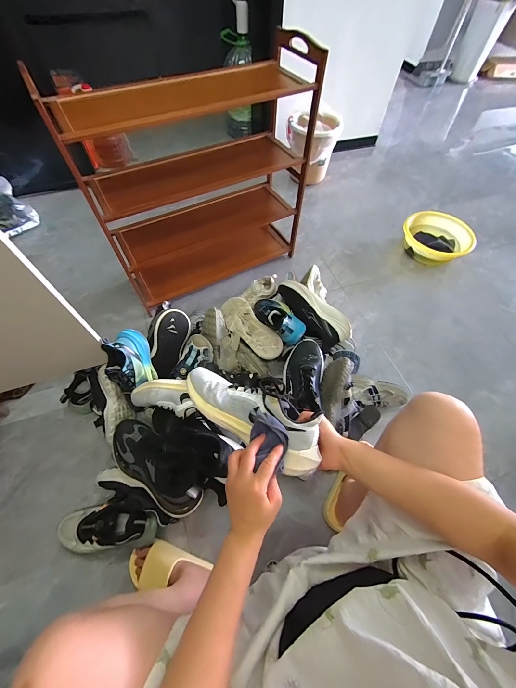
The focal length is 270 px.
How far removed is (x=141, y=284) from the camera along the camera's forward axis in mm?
1028

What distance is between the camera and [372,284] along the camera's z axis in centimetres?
113.1

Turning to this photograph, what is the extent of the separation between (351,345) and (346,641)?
0.727 metres

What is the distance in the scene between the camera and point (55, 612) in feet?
2.083

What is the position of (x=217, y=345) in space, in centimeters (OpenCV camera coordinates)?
(-12.4, 0.4, 83.7)

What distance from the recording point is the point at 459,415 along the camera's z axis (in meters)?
0.427

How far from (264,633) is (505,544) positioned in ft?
1.083

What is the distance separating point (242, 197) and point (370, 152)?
1.121 metres

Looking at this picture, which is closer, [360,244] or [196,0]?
[360,244]

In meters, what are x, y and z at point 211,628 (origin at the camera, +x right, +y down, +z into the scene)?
(-0.053, 0.320, 0.306)

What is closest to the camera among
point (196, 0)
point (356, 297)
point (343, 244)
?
point (356, 297)

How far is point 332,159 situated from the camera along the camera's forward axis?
1544 millimetres

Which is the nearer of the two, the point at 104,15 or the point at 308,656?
the point at 308,656

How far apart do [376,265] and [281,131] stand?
0.919 meters

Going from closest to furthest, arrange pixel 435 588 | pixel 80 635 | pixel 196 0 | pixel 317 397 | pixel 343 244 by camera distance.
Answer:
pixel 80 635, pixel 435 588, pixel 317 397, pixel 343 244, pixel 196 0

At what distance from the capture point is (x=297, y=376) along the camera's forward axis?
757 mm

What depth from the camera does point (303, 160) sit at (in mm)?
887

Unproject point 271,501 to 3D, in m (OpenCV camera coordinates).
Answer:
(0.019, 0.219, 0.379)

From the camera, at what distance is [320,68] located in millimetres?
686

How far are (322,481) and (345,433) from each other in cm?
18.4

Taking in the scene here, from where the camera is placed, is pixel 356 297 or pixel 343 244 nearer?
pixel 356 297

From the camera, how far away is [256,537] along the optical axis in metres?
0.367

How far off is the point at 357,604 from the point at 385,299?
1.000 metres
